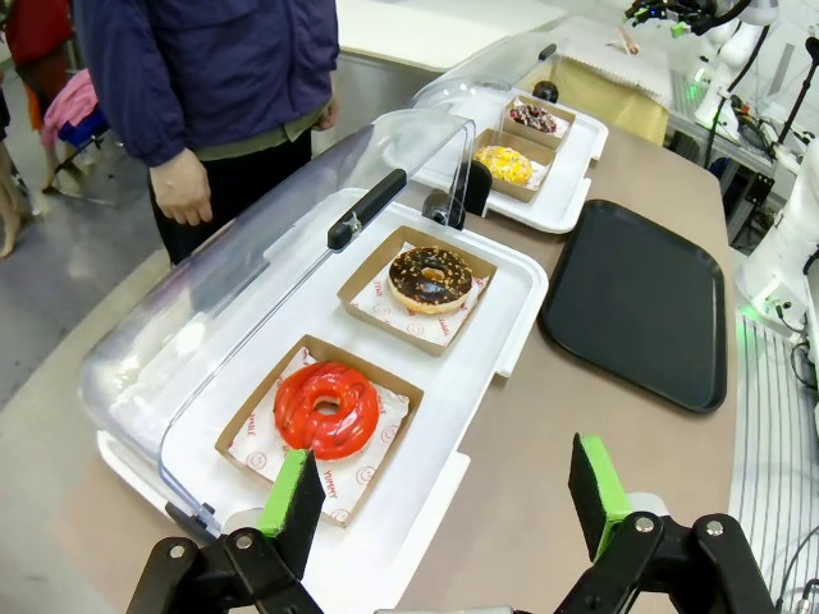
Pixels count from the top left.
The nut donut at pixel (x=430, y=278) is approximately 92 millimetres in width.
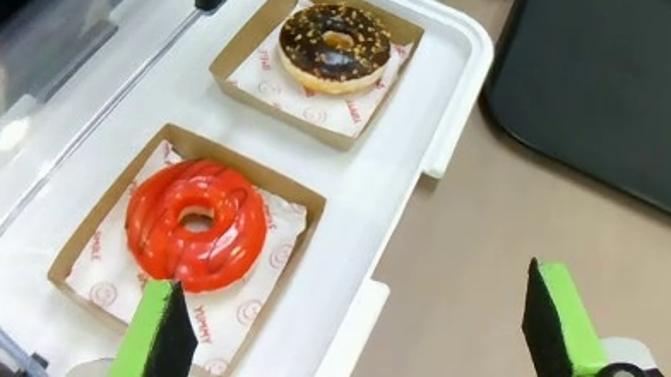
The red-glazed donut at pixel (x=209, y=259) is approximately 89 millimetres in width.
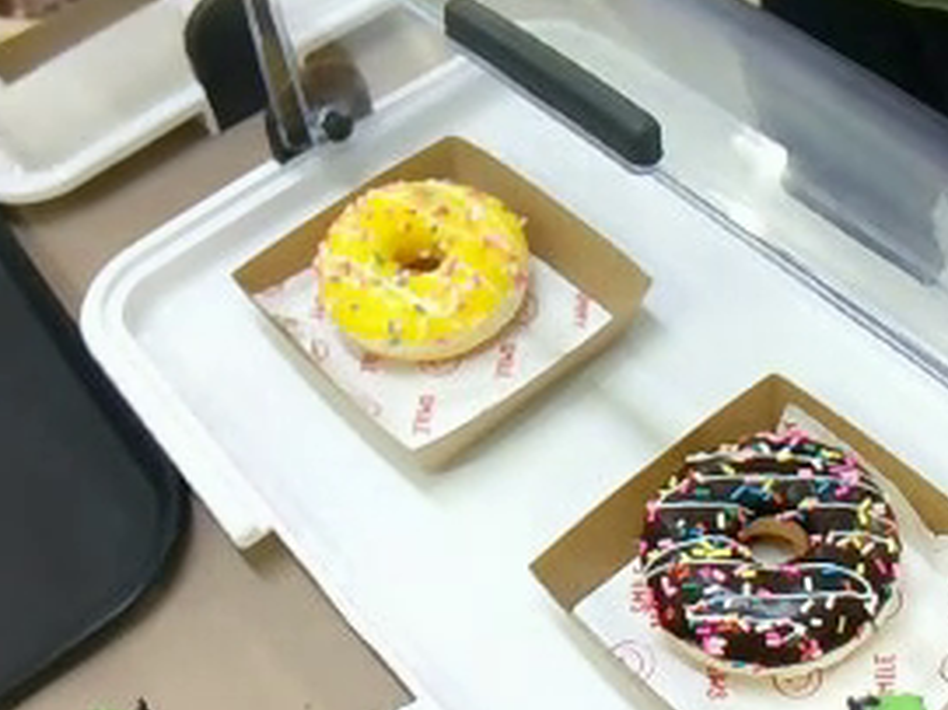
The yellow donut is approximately 92 millimetres in width.
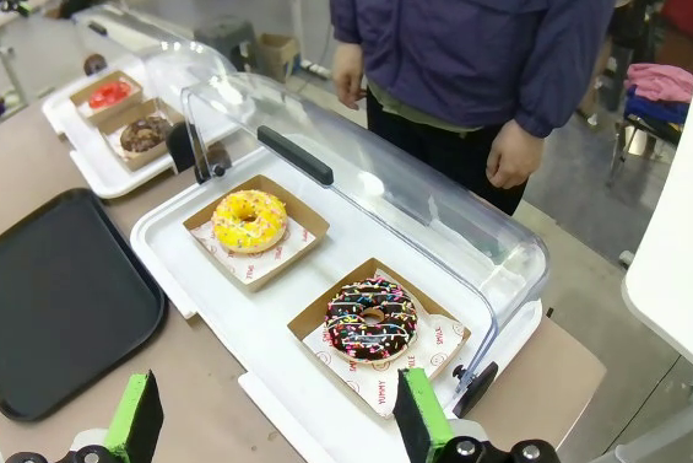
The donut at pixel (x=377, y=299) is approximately 89 millimetres in width.
